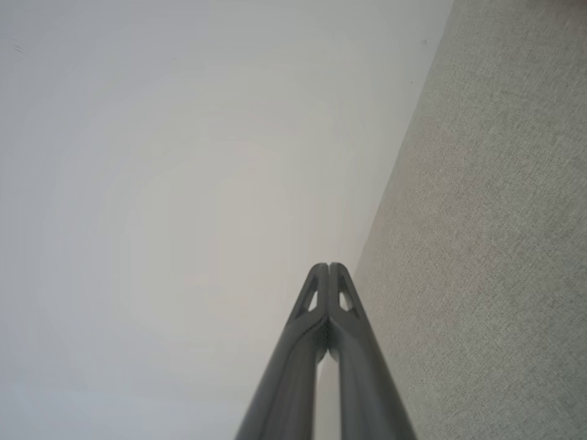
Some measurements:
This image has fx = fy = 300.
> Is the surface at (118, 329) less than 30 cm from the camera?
nope
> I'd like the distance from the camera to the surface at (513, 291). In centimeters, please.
15.7 cm
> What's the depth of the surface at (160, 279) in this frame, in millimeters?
715 mm
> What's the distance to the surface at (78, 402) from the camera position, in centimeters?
86.7 cm
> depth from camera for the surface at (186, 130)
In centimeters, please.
56.3 cm
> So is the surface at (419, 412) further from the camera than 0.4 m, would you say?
nope
